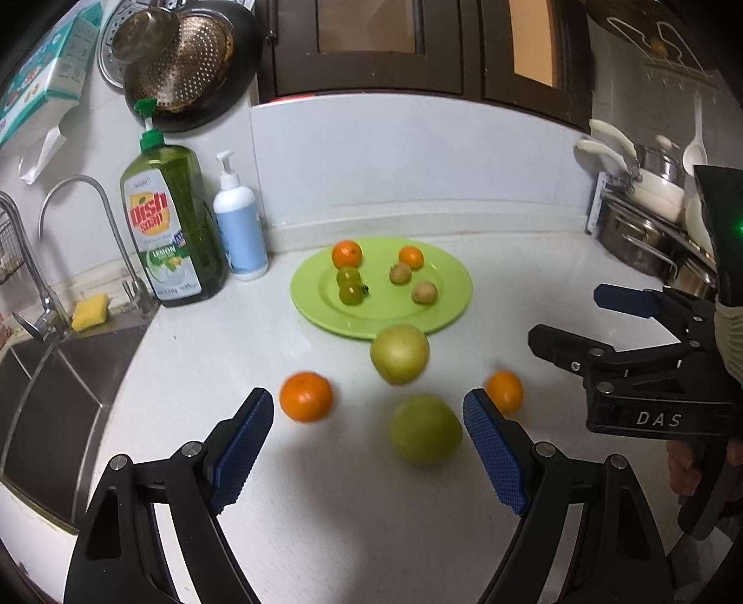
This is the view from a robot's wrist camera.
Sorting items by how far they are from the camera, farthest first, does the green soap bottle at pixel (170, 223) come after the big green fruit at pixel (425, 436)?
no
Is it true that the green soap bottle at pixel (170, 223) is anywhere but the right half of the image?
yes
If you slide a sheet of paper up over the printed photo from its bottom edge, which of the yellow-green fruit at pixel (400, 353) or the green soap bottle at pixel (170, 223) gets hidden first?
the yellow-green fruit
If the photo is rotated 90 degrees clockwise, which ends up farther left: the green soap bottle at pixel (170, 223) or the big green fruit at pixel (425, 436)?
the big green fruit
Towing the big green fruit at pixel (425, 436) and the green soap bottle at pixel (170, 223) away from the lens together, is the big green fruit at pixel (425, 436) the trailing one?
yes
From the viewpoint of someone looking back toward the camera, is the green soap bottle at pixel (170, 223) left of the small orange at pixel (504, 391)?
no
